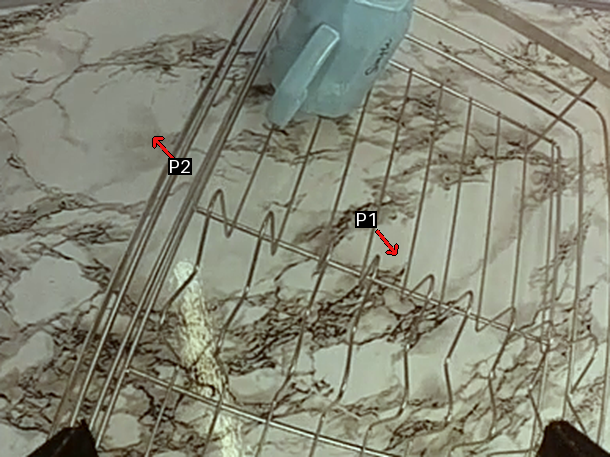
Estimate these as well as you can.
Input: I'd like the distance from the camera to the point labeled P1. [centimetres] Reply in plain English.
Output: The point labeled P1 appears at a camera distance of 38.9 centimetres.
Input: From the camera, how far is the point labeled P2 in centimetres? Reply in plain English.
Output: The camera is separated from the point labeled P2 by 36.7 centimetres.
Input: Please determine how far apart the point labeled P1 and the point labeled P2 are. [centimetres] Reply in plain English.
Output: A straight line from the point labeled P1 to the point labeled P2 would be 19.4 centimetres long.
